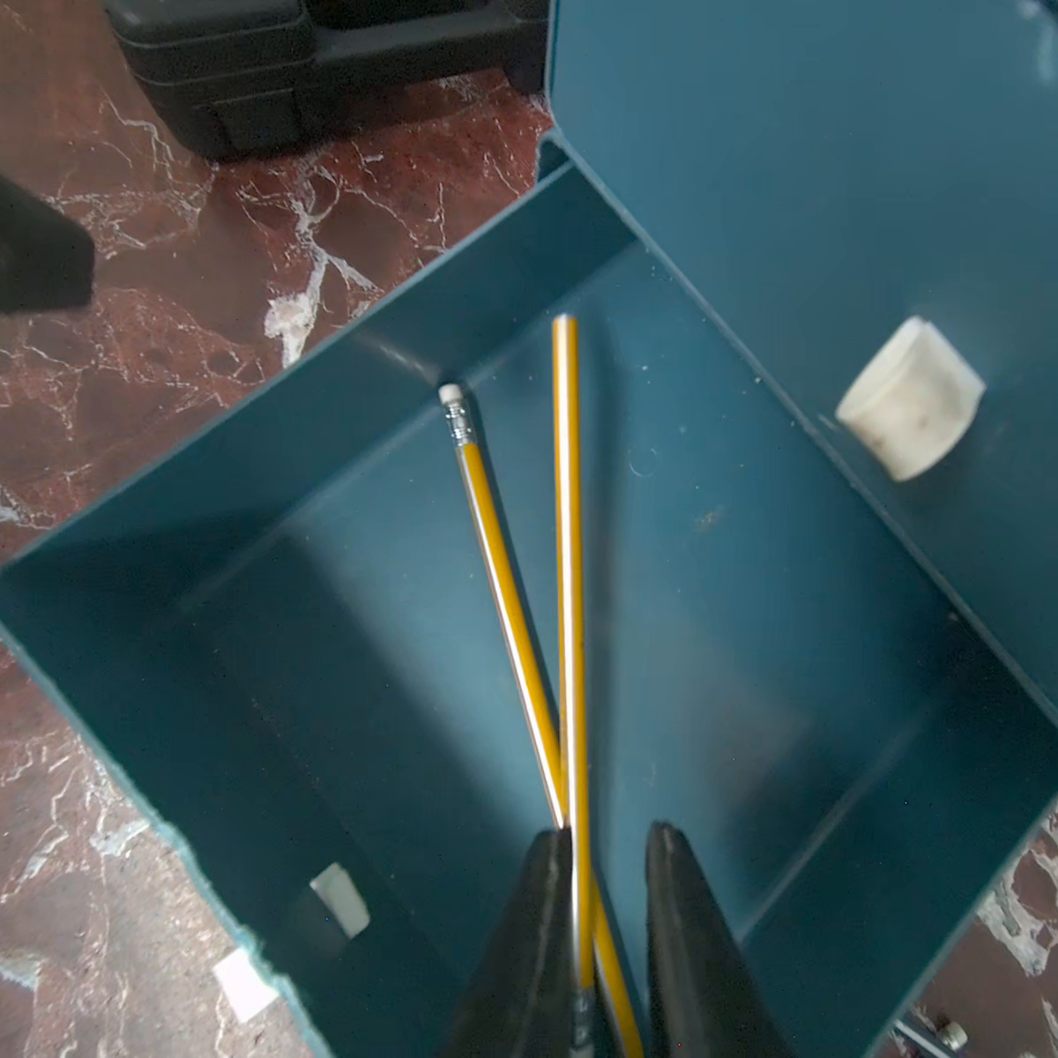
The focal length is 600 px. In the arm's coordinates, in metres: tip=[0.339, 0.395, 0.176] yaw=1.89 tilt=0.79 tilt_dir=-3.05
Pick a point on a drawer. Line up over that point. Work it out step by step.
Drawer: pixel (254, 622)
Where the gripper would land: (610, 860)
Gap right in the image ≈ -0.086 m
Gap up in the image ≈ 0.043 m
Image right, in the arm's axes = (cos(yaw), sin(yaw)) = (cos(1.89), sin(1.89)) = (-0.314, 0.949)
Image up, in the arm's axes = (-sin(yaw), cos(yaw)) = (-0.949, -0.314)
Move = gap right × image right + gap up × image up = -0.086 × (-0.314, 0.949) + 0.043 × (-0.949, -0.314) = (-0.014, -0.095) m
New position = tip + move = (0.339, 0.395) + (-0.014, -0.095) = (0.325, 0.300) m
Distance to move = √((-0.014)² + (-0.095)²) = 0.096 m
Lined up to begin with (within 0.02 m)? 0.096 ≥ 0.02, so no
